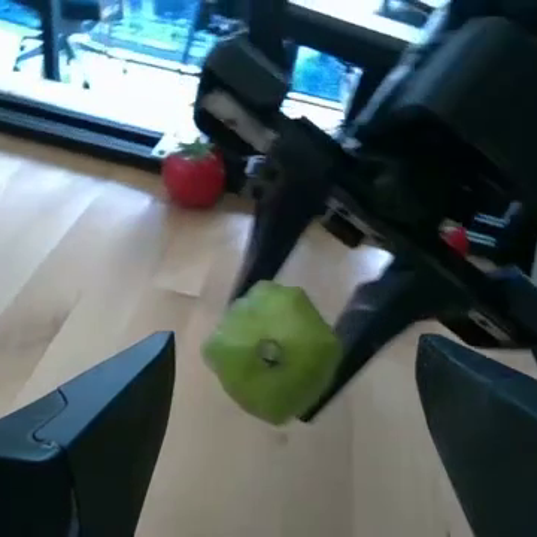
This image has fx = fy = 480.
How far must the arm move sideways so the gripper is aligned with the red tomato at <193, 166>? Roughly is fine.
Left by 7cm

